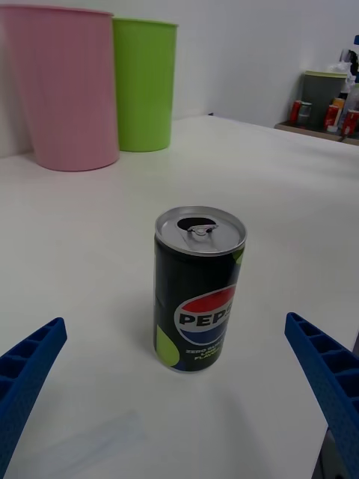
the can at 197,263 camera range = 15.1 cm.
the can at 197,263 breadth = 4.9 cm.
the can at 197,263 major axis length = 11.2 cm.
